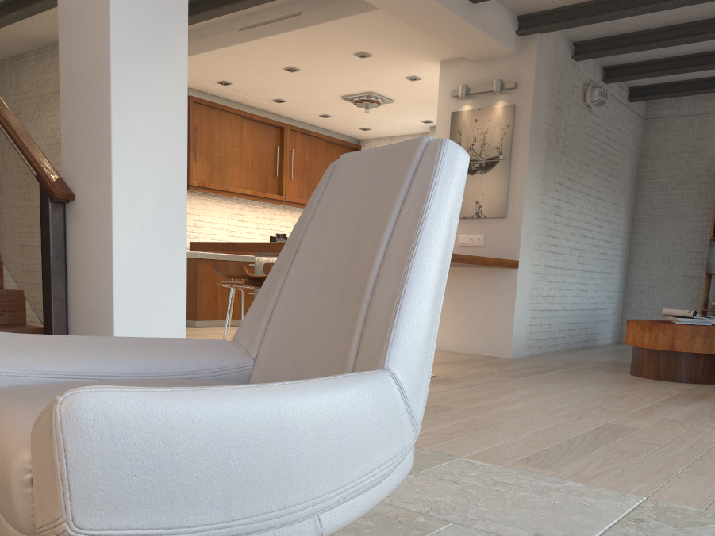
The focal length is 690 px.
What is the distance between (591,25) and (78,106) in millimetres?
4969

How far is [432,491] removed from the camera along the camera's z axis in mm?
2196

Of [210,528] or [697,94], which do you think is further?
[697,94]

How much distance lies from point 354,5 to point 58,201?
11.4 ft

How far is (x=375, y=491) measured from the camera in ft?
3.89

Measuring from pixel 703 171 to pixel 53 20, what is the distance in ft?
24.4

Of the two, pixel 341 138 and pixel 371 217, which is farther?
pixel 341 138

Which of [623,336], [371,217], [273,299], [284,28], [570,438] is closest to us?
[371,217]

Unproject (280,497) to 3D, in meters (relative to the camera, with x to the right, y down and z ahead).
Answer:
(-0.11, 0.34, 0.99)

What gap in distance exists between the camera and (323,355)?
5.05ft

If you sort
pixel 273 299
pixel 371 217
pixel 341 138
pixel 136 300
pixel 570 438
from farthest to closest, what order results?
pixel 341 138
pixel 136 300
pixel 570 438
pixel 273 299
pixel 371 217

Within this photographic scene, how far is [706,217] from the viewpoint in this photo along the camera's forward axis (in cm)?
874

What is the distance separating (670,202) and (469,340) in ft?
12.6

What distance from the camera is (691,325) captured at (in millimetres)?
5333

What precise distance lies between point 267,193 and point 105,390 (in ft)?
29.1

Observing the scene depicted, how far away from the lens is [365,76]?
7.86 metres

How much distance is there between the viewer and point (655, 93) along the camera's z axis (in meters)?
8.57

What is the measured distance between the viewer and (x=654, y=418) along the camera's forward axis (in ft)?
12.3

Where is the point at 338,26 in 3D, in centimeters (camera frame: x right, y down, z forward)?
(-17, -203, 641)

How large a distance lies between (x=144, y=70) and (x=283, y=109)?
608 cm

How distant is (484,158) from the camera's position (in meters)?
6.86

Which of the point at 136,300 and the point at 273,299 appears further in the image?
the point at 136,300

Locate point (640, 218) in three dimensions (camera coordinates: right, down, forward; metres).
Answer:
(3.63, -0.61, 9.21)
